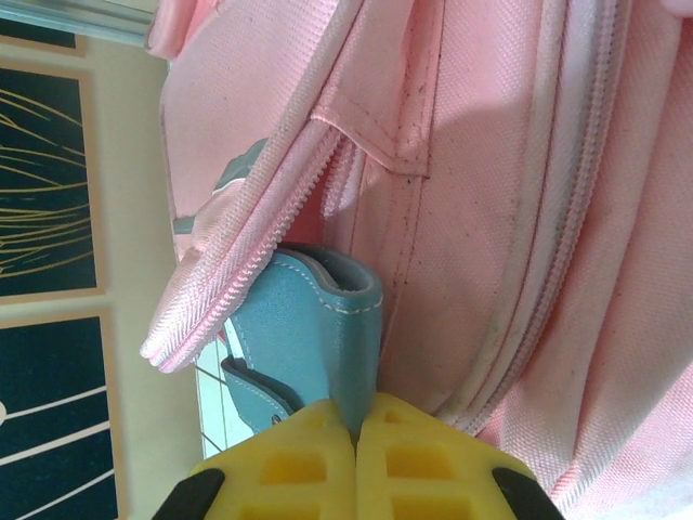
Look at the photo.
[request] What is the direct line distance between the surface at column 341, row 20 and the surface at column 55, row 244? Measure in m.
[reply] 0.657
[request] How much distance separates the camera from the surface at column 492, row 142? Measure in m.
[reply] 0.089
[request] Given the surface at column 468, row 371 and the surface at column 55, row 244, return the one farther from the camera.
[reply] surface at column 55, row 244
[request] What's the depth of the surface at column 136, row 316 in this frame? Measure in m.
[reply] 0.651
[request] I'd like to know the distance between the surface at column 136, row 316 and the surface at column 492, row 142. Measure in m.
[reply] 0.671
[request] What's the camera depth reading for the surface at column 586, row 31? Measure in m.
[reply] 0.079
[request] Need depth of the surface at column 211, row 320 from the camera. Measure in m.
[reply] 0.096
